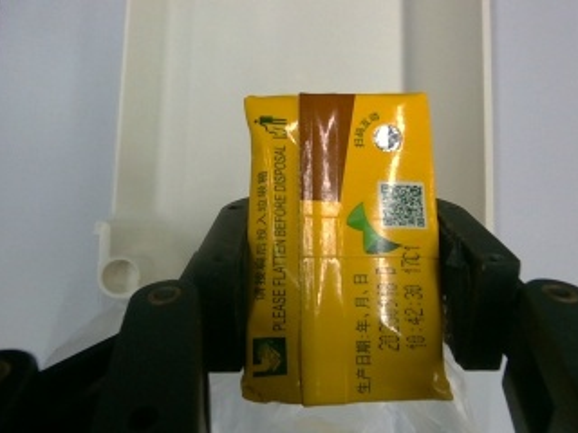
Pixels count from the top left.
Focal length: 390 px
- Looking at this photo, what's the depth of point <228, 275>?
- 7.0 cm.
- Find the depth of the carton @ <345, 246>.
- It's about 8.2 cm away.
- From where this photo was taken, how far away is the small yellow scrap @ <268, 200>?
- I can't spot any small yellow scrap.
